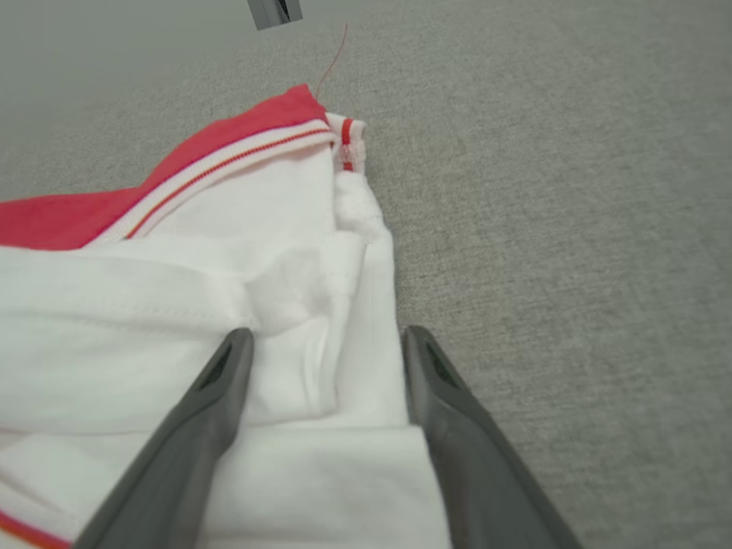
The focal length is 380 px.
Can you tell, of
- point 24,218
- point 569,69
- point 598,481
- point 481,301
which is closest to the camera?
point 598,481

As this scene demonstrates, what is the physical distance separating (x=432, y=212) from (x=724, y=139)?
9.7cm

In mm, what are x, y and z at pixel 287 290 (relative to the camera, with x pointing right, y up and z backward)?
(-20, -4, -96)

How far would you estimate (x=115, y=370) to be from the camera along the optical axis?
3.40 inches

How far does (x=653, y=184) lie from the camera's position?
0.398 feet

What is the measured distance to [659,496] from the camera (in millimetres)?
78

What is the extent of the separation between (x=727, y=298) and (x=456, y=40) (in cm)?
16.1

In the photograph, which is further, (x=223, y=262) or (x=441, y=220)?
(x=441, y=220)

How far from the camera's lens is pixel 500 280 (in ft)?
0.350

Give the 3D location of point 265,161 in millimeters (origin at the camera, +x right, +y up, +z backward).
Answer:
(-30, 34, -111)

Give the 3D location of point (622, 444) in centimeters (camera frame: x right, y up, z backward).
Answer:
(5.3, -3.5, -8.4)

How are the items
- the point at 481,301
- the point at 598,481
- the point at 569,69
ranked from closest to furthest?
the point at 598,481 → the point at 481,301 → the point at 569,69

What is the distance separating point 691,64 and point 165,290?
21.0 centimetres

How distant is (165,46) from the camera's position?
19.37 inches

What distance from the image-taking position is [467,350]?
97mm

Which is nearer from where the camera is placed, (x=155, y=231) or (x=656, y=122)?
(x=155, y=231)

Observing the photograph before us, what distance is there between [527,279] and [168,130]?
0.578 feet

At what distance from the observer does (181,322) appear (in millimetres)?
90

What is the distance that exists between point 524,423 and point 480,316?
0.027 m

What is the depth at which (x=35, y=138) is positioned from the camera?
0.206 m

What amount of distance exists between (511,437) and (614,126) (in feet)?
0.377

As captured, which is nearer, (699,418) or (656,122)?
(699,418)

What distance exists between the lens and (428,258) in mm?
113
